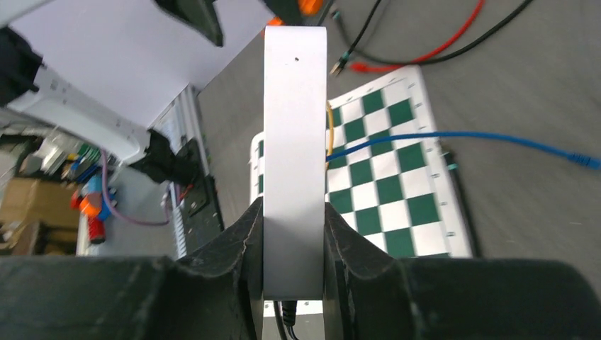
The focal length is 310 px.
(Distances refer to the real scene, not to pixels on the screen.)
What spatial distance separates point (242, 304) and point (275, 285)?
4.7 centimetres

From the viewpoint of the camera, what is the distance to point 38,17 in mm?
638

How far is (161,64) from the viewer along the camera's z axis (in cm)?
80.1

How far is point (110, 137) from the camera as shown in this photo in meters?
0.524

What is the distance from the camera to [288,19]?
264 millimetres

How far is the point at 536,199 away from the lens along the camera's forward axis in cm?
32.0

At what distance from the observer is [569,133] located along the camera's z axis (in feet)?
1.057

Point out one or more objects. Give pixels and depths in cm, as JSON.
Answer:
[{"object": "white rectangular plastic switch box", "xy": [295, 156], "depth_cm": 11.4}]

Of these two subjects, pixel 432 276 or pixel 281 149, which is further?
pixel 281 149

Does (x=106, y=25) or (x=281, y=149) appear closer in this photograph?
(x=281, y=149)

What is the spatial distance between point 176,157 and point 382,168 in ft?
1.439

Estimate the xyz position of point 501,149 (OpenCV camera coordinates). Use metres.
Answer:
(0.233, -0.026, 0.356)

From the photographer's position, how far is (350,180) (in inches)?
18.03

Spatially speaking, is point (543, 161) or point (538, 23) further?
point (538, 23)

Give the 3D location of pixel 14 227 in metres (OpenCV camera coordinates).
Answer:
(-2.239, 0.441, 2.362)

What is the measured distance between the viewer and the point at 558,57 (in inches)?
13.85

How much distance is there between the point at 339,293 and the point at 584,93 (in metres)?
0.406

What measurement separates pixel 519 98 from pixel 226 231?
0.401 m
